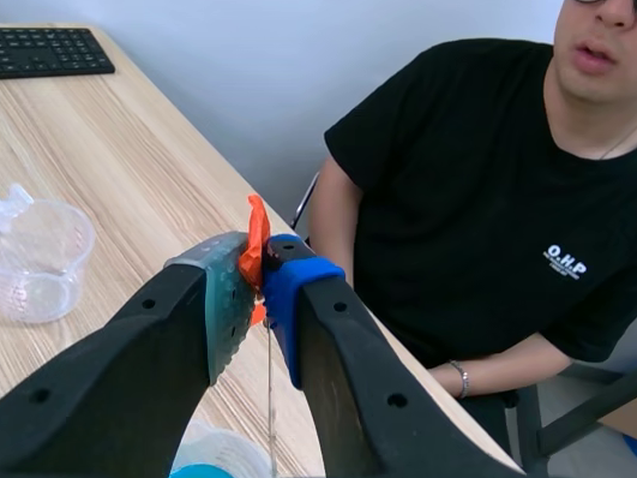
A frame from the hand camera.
(1) Quick one: depth of the surface at (532, 214) (inches)?
Solution: 25.7
(2) I'd like the distance from the camera to the surface at (302, 141). Answer in inches.
Solution: 39.6
(3) Range to the surface at (119, 24) (inches)?
Solution: 33.0
